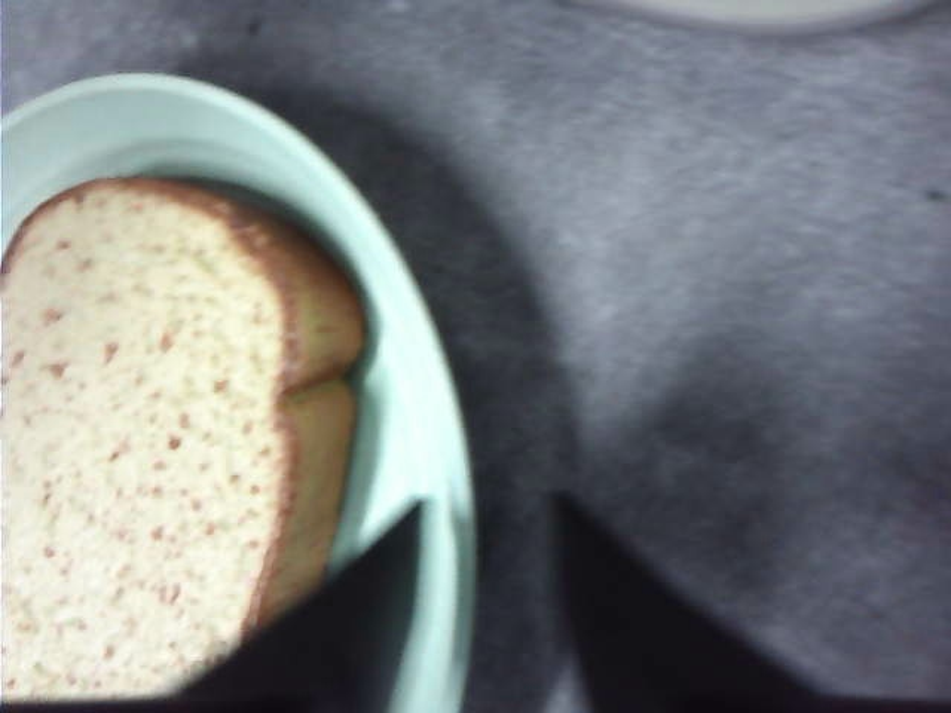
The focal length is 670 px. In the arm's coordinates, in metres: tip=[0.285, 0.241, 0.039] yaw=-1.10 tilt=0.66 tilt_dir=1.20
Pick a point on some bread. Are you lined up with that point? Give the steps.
Bread: at (134, 446)
Spot straight below the gripper: (492, 515)
Gap right in the picture ≈ -0.083 m
Gap up in the picture ≈ 0.011 m
Picture right, in the arm's axes = (cos(yaw), sin(yaw)) = (cos(-1.10), sin(-1.10)) = (0.454, -0.891)
Picture up, in the arm's axes = (-sin(yaw), cos(yaw)) = (0.891, 0.454)
Move = gap right × picture right + gap up × picture up = -0.083 × (0.454, -0.891) + 0.011 × (0.891, 0.454) = (-0.028, 0.079) m
Target = tip + move = (0.285, 0.241) + (-0.028, 0.079) = (0.257, 0.320) m
Distance to move = √((-0.028)² + 0.079²) = 0.084 m
Lined up (within 0.02 m)? 0.084 ≥ 0.02, so no
